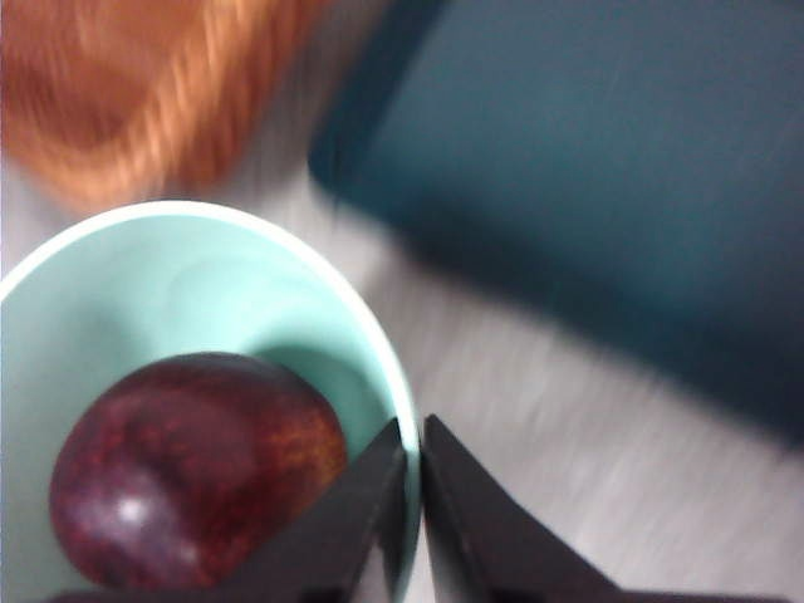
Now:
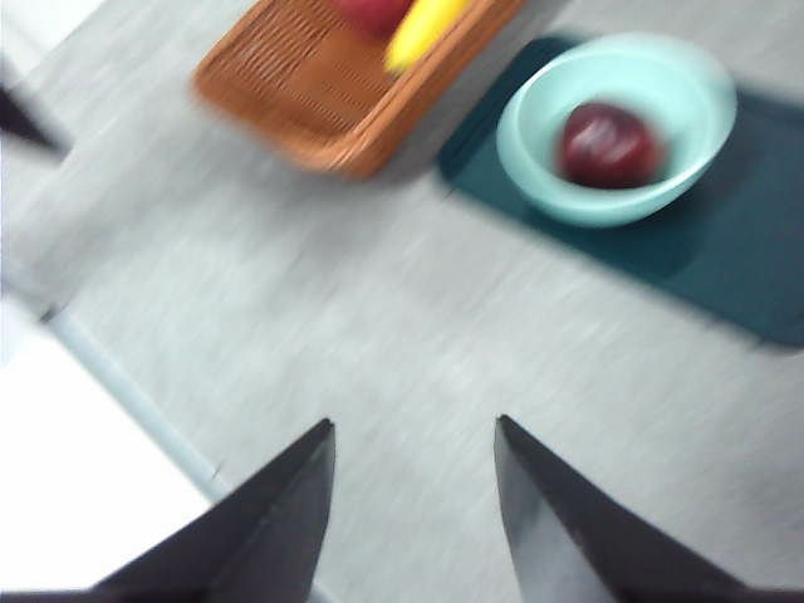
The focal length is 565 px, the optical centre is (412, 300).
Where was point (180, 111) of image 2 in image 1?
out of view
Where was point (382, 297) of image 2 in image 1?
hidden
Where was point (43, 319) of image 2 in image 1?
out of view
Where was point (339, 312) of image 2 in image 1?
hidden
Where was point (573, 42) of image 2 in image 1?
out of view
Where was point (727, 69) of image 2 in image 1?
out of view
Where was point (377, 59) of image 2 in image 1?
out of view
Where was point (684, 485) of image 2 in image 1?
out of view
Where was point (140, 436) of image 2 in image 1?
out of view
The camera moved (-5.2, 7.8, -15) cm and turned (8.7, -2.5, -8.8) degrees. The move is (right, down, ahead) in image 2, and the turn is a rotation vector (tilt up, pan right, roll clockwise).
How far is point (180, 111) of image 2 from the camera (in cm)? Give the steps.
Match in image 1: out of view, so can't triangulate
Depth ≈ 54.9 cm
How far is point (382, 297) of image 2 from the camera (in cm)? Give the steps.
Match in image 1: hidden, so can't triangulate
Depth ≈ 39.1 cm
